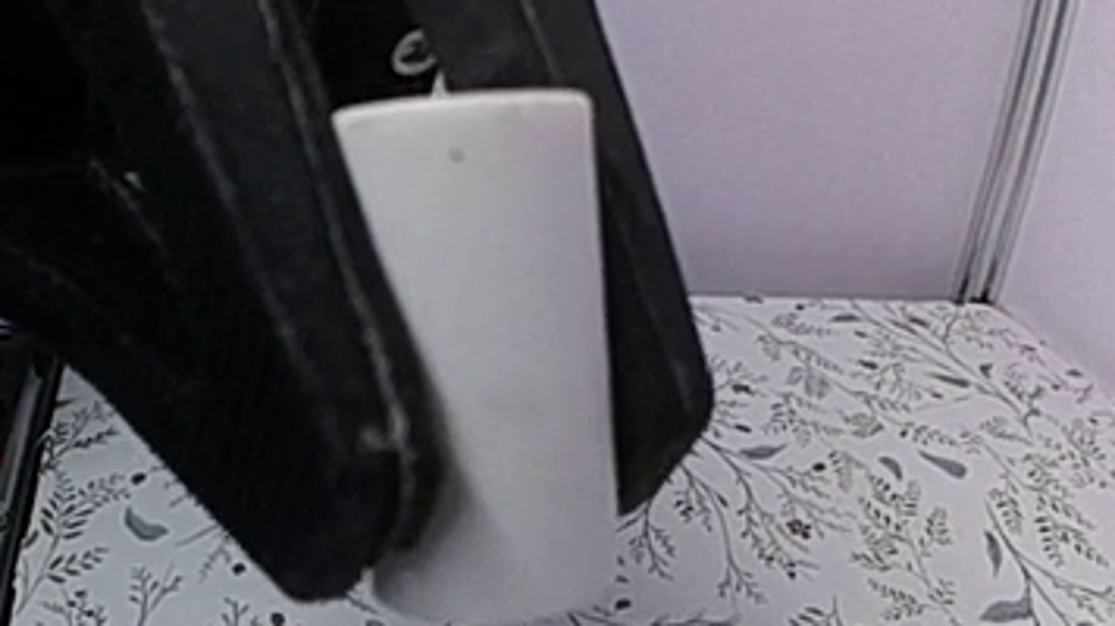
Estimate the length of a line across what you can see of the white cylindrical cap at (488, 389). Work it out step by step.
Real span: about 3.1 cm
Edges: (461, 96), (510, 623)
Apparent span = sqrt((510 - 461)^2 + (623 - 96)^2) = 529 px
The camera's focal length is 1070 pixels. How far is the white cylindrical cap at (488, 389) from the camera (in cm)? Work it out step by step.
Depth = focal length * real span / apparent span = 1070 * 3.1 / 529 = 6.3 cm
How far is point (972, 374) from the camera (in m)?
0.67
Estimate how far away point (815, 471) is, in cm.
55.4
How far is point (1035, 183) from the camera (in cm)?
76.0
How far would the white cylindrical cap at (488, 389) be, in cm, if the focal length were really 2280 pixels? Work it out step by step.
Depth = focal length * real span / apparent span = 2280 * 3.1 / 529 = 13.4 cm
